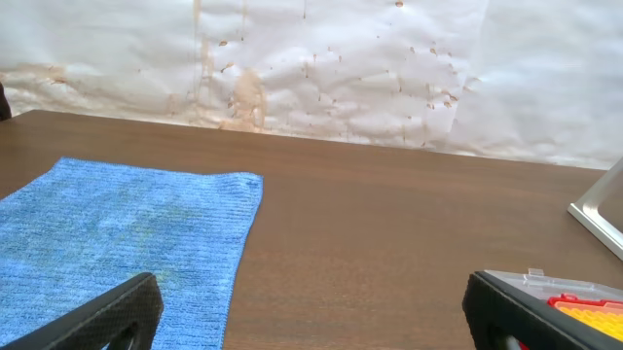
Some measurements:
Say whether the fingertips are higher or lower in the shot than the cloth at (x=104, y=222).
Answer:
lower
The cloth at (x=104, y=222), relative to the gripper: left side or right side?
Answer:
left
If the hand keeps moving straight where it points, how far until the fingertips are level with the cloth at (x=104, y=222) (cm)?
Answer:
20.4
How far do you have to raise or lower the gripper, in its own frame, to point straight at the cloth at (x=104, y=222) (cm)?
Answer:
down: 12.8
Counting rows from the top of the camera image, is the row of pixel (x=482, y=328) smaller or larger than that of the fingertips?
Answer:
larger
